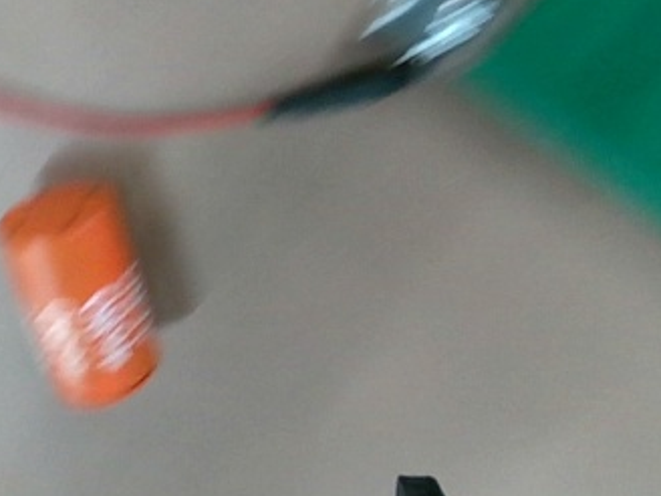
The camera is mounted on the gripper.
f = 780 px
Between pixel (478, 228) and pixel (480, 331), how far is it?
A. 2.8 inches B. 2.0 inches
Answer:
B. 2.0 inches
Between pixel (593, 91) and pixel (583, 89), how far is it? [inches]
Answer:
0.1 inches.
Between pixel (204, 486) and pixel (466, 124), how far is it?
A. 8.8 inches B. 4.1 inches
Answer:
A. 8.8 inches
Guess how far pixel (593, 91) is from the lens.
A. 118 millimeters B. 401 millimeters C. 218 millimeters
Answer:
C. 218 millimeters
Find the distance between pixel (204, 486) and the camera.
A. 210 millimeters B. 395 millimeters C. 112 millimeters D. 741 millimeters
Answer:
B. 395 millimeters
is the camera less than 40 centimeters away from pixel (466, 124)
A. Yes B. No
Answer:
A. Yes
